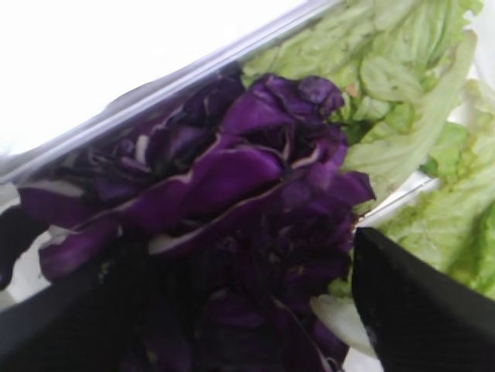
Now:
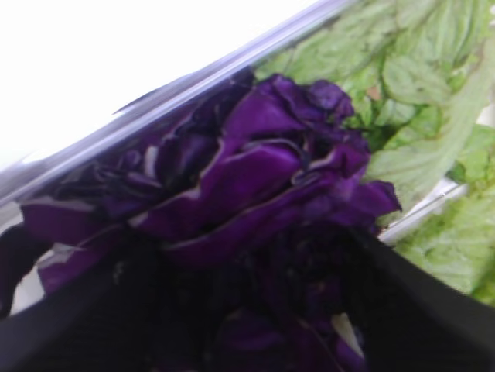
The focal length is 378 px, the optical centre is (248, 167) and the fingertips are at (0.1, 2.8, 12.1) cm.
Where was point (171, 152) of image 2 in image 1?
[160, 141]
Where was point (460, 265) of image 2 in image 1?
[430, 253]
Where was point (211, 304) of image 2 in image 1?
[196, 284]
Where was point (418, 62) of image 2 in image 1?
[394, 62]
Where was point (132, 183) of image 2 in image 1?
[124, 167]
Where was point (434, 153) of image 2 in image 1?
[407, 147]
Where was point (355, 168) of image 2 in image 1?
[334, 160]
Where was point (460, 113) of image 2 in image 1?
[432, 111]
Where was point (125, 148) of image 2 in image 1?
[120, 137]
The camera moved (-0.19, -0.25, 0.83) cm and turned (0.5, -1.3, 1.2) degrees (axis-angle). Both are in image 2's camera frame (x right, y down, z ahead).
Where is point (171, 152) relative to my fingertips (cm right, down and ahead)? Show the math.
Same point in image 1: (160, 141)
Lens distortion: small
With the camera's turn undone = (160, 141) rotated by (-0.5, 1.3, -1.2) degrees = (169, 146)
Disparity in y = 146 - 152 = -6 px, too small to triangulate
Depth: about 10.3 cm
Right of the camera = (x - centre x) * depth / focal length = (171 - 248) * 10.3 / 378 = -2.1 cm
Down from the camera = (y - centre y) * depth / focal length = (152 - 167) * 10.3 / 378 = -0.4 cm
From the fingertips = (right, down, depth) - fingertips = (-2.1, -0.4, 10.3) - (0.1, 2.8, 12.1) = (-2.2, -3.2, -1.8) cm
If I closed now, would that point be between the fingertips? no
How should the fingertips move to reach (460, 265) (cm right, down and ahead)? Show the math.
Same point in image 1: (430, 253)
Lens distortion: small
With the camera's turn undone = (430, 253) rotated by (-0.5, 1.3, -1.2) degrees = (443, 253)
Disparity in x = 443 - 460 = -17 px
Pixels from centre = 443 - 248 = 195 px
Depth = (focal length * move right - pixels from centre * move ahead) / disparity = (378 * (-0.19) - 195 * 0.83) / (-17) = (-71.82 - 161.85) / (-17) = -233.67 / (-17) = 13.7 cm
Right of the camera = (x - centre x) * depth / focal length = (460 - 248) * 13.7 / 378 = 7.7 cm
Down from the camera = (y - centre y) * depth / focal length = (265 - 167) * 13.7 / 378 = 3.6 cm
From the fingertips = (right, down, depth) - fingertips = (7.7, 3.6, 13.7) - (0.1, 2.8, 12.1) = (7.6, 0.8, 1.6) cm
If I closed now, would that point be between the fingertips? no
